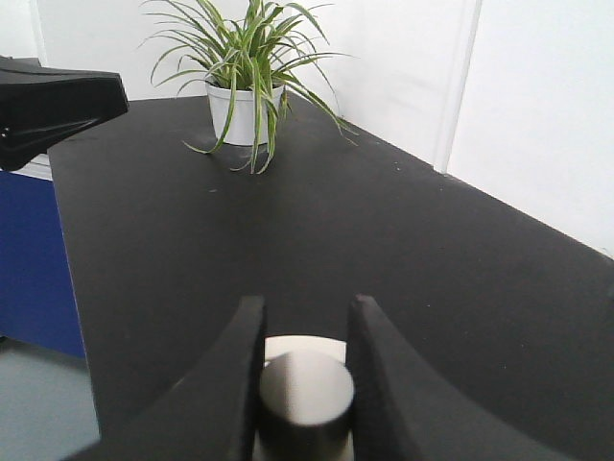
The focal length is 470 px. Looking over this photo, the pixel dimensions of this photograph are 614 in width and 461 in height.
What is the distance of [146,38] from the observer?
1.161 meters

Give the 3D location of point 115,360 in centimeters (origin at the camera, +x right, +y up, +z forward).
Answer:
(-19.9, -15.1, 49.6)

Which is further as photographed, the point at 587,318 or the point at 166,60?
the point at 166,60

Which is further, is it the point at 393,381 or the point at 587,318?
the point at 587,318

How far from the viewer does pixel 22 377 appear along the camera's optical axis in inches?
55.94

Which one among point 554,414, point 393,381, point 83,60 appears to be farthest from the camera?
point 83,60

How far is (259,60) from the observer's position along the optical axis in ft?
3.284

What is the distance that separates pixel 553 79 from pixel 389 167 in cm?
35.3

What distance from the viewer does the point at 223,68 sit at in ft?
3.346

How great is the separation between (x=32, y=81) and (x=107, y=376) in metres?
0.326

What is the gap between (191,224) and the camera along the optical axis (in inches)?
29.65

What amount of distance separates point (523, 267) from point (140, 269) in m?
0.560

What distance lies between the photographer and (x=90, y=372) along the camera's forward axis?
481 millimetres

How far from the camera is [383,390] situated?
0.262ft

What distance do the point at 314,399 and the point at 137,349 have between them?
18.32 inches

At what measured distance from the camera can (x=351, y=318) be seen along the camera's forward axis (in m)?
0.115

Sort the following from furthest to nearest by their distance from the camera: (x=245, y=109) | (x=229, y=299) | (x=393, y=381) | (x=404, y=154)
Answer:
(x=404, y=154) → (x=245, y=109) → (x=229, y=299) → (x=393, y=381)

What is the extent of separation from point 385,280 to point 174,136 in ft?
2.122

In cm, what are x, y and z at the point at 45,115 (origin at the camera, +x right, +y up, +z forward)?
(-14.2, 5.4, 25.9)

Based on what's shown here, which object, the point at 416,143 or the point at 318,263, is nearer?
the point at 318,263

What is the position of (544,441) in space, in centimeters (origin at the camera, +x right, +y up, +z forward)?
(22.5, -21.5, 45.7)

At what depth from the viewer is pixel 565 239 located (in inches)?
32.09

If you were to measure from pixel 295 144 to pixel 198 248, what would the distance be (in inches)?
19.14
